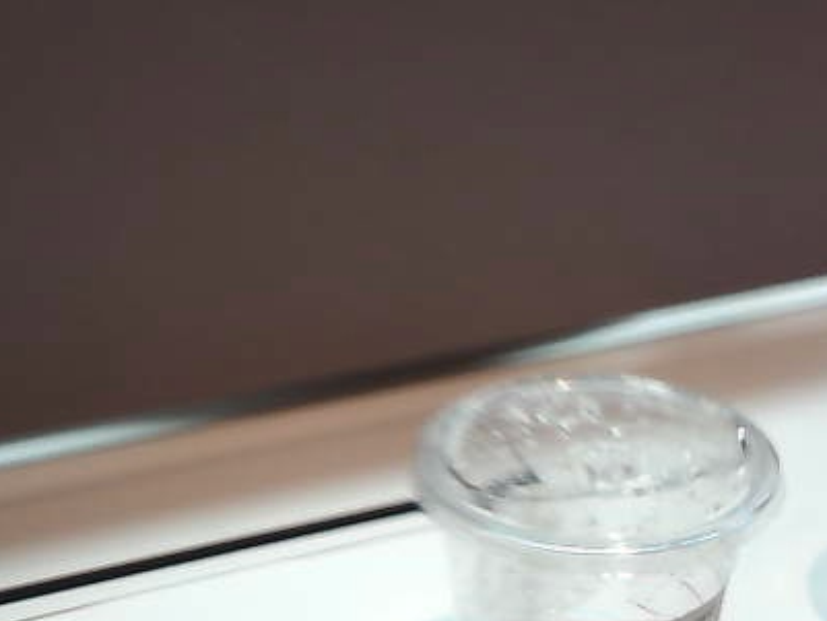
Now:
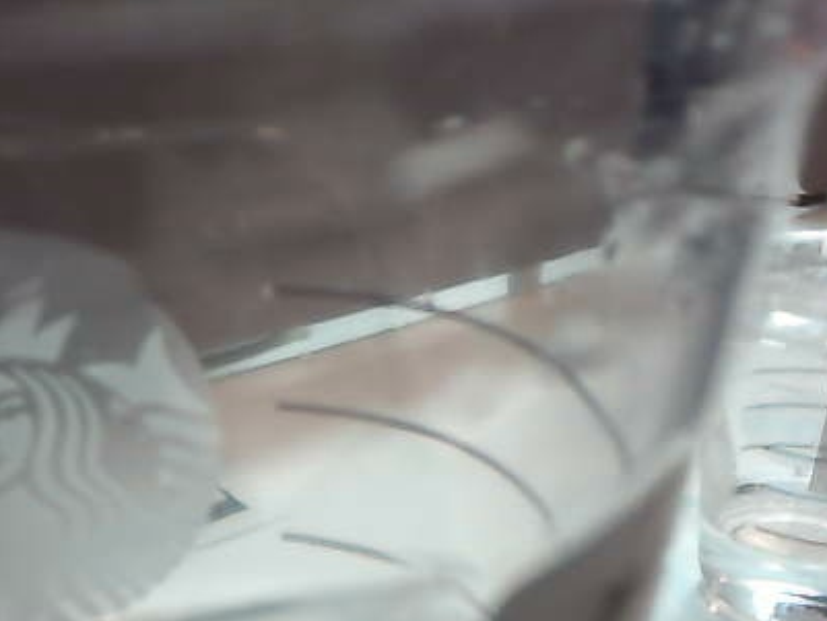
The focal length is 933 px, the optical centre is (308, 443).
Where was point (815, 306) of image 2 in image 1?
out of view
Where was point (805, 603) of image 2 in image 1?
out of view
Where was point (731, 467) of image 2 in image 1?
out of view
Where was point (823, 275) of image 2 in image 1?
out of view
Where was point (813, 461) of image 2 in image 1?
out of view
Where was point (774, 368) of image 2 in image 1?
out of view
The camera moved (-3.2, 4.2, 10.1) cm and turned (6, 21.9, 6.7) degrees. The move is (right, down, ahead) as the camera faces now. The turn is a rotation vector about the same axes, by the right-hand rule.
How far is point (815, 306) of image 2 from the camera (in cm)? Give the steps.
Match in image 1: out of view, so can't triangulate
Depth by eye: about 26.0 cm
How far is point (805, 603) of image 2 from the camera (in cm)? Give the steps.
Match in image 1: out of view, so can't triangulate
Depth by eye: about 27.8 cm
